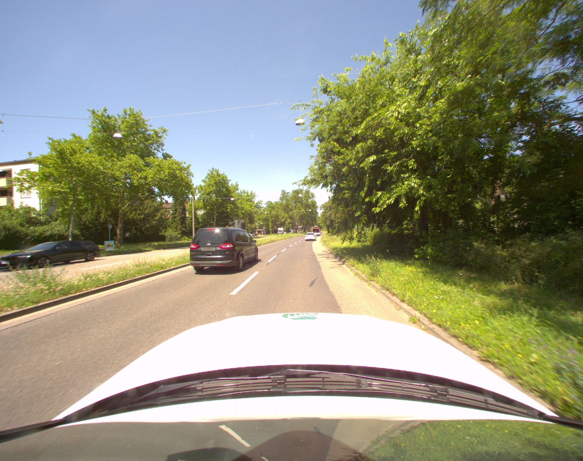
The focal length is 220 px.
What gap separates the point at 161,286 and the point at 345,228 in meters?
10.3

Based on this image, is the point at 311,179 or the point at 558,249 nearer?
the point at 558,249

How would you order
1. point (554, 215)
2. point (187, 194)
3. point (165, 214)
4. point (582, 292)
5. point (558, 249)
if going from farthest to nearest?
point (165, 214) > point (187, 194) > point (554, 215) > point (558, 249) > point (582, 292)

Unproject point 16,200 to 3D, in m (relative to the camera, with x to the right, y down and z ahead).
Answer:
(-40.08, -4.39, 33.69)

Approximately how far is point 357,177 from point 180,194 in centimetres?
2416

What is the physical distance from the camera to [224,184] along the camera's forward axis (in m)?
43.9

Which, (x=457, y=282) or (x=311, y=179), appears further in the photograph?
(x=311, y=179)

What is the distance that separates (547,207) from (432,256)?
3393mm

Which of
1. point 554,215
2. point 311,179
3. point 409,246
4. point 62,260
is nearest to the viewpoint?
point 554,215

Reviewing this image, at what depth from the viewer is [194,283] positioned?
269 inches

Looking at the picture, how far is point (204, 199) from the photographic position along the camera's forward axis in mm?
43071

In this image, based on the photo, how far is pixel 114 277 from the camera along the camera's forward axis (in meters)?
6.76

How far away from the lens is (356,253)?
36.1 feet

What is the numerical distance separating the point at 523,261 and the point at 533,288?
1.98 feet

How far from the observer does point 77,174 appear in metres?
20.3

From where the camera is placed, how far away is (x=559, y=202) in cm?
656

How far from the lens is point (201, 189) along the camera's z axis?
138ft

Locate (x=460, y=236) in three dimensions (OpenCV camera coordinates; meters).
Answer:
(6.50, 0.21, 8.43)

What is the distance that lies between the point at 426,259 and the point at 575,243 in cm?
487

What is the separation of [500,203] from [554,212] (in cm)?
278

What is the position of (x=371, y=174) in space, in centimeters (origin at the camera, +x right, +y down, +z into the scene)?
(294, -201, 808)

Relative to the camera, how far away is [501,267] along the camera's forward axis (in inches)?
222

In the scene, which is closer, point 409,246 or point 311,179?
point 409,246
